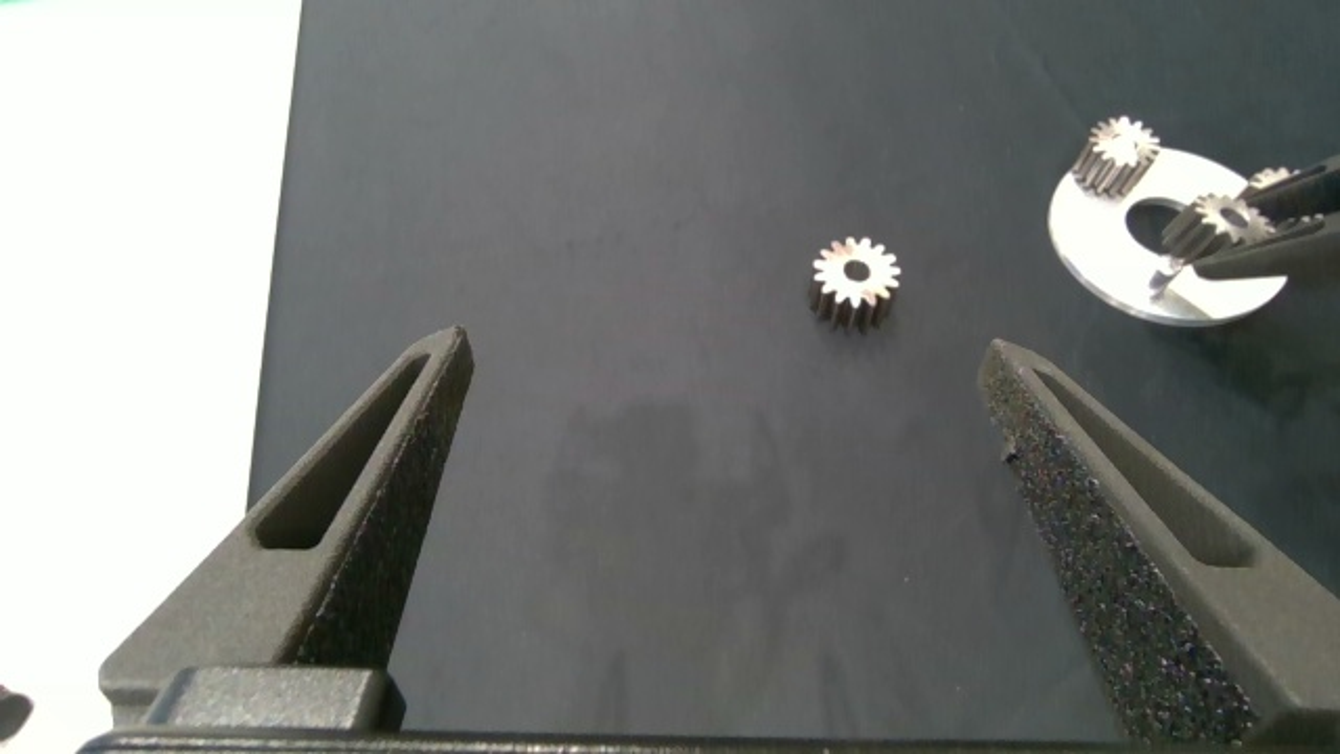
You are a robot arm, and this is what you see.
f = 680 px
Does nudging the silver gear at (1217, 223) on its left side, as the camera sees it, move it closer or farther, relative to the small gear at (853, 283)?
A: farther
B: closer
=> A
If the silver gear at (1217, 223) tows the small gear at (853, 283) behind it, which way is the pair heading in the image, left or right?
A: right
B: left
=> A
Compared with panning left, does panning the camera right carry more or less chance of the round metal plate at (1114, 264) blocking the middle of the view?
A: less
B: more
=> B
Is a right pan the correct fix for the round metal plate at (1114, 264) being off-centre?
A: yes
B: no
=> A
